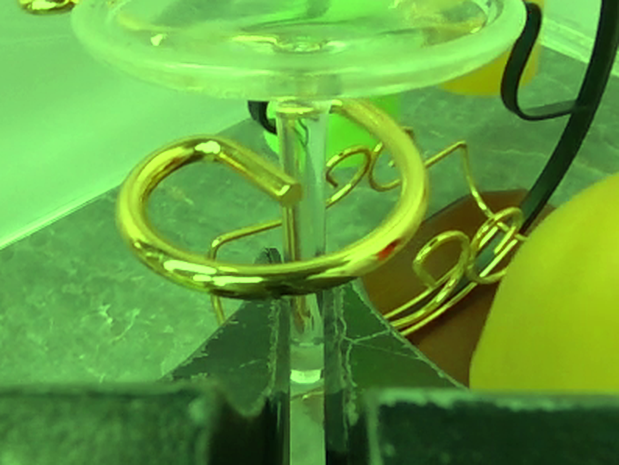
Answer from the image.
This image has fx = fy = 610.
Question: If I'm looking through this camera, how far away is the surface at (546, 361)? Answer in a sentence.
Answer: Seen from the camera, the surface at (546, 361) lies at a depth of 7.2 inches.

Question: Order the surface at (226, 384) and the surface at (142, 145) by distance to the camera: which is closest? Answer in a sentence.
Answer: In the depth comparison of the surface at (226, 384) and the surface at (142, 145), the closer one is the surface at (226, 384).

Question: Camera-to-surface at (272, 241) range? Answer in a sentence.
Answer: In camera coordinates, the surface at (272, 241) has a depth of 18.4 inches.

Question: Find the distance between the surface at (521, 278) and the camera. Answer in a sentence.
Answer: The camera depth at the surface at (521, 278) is 7.7 inches.

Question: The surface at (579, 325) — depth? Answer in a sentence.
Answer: The surface at (579, 325) appears at a camera distance of 6.7 inches.

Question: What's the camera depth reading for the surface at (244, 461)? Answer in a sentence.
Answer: From the viewpoint of this photo, the surface at (244, 461) is 1.8 inches away.

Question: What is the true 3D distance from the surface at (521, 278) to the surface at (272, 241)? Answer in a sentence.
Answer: Going straight from the surface at (521, 278) to the surface at (272, 241) covers 11.4 inches.

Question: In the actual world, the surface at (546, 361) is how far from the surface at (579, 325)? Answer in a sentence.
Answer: The 3D distance between the surface at (546, 361) and the surface at (579, 325) comes to 0.7 inches.

